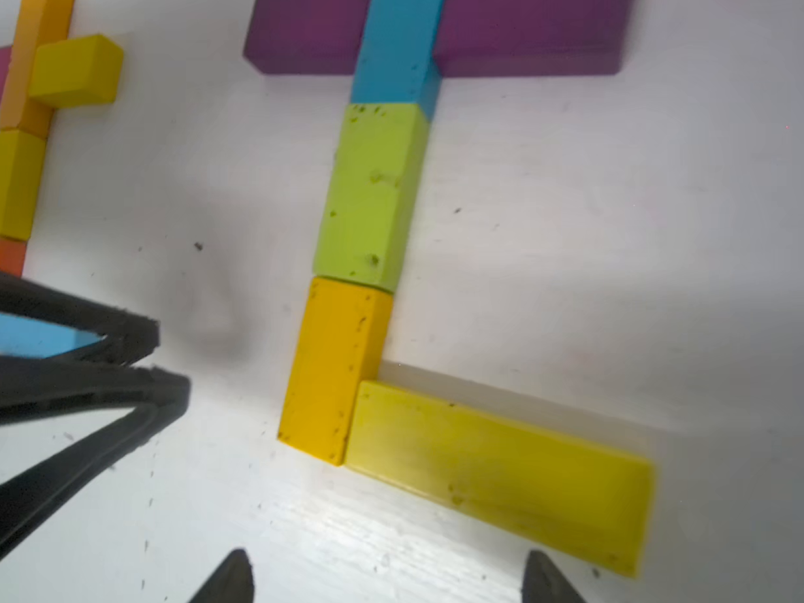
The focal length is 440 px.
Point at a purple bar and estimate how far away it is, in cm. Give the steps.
Location: (537, 18)
Endpoints: (441, 16), (629, 12)
Apparent size = sqrt((629 - 441)^2 + (16 - 12)^2) = 188 px
Real size: about 5.8 cm
Distance = focal length * real size / apparent size = 440 * 5.8 / 188 = 13.6 cm
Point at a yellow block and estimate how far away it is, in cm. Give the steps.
Location: (550, 486)
Endpoints: (351, 429), (646, 520)
Apparent size = sqrt((646 - 351)^2 + (520 - 429)^2) = 309 px
Real size: about 8.8 cm
Distance = focal length * real size / apparent size = 440 * 8.8 / 309 = 12.5 cm
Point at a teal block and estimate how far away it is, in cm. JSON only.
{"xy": [398, 75], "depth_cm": 15.7}
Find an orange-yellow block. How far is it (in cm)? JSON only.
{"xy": [45, 12], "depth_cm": 26.4}
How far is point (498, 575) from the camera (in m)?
0.142
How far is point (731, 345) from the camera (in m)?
0.121
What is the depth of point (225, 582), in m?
0.084
